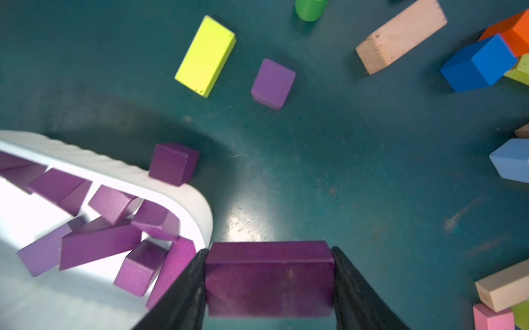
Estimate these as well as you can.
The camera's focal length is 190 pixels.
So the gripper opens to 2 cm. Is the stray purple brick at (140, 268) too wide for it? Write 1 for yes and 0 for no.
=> 1
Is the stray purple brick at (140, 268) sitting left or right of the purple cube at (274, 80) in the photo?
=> left
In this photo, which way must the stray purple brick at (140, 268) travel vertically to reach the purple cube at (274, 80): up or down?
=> up
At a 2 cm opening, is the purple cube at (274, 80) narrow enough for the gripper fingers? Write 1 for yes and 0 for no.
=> 0
